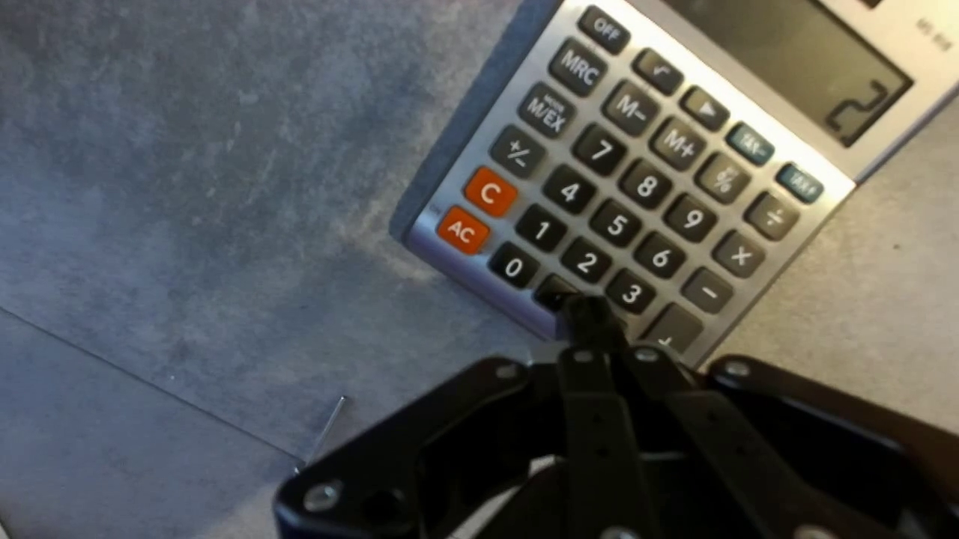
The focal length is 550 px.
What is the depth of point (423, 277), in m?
0.184
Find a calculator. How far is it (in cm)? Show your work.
Pixel: (479, 247)
Edges: (415, 183), (861, 183)
Apparent size = 861 - 415 = 446 px
True size: about 13.5 cm
Depth = focal length * true size / apparent size = 550 * 13.5 / 446 = 16.6 cm
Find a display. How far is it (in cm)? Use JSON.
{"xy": [817, 67], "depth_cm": 15.4}
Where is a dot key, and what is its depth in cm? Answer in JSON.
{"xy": [554, 291], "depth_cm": 17.2}
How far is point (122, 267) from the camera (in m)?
0.182
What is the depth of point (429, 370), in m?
0.192
